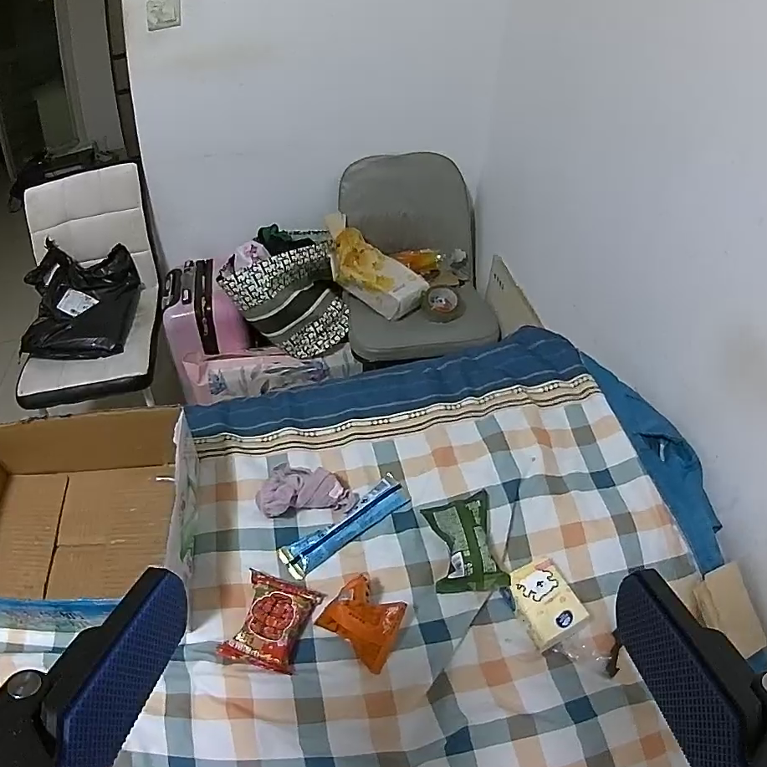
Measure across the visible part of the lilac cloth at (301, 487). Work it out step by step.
Actual size ≈ 10.5 cm
Opposite edges: (257, 492), (344, 484)
Apparent size = √((344 - 257)² + (492 - 484)²) = 87 px
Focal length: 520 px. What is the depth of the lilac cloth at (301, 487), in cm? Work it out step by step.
Distance = focal length × actual size / apparent size = 520 × 10.5 / 87 = 62.8 cm
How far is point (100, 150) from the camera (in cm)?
312.7
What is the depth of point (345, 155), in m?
1.31
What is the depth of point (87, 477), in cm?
62.1
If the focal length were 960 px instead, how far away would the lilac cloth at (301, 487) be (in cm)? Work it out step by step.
Distance = focal length × actual size / apparent size = 960 × 10.5 / 87 = 115.9 cm
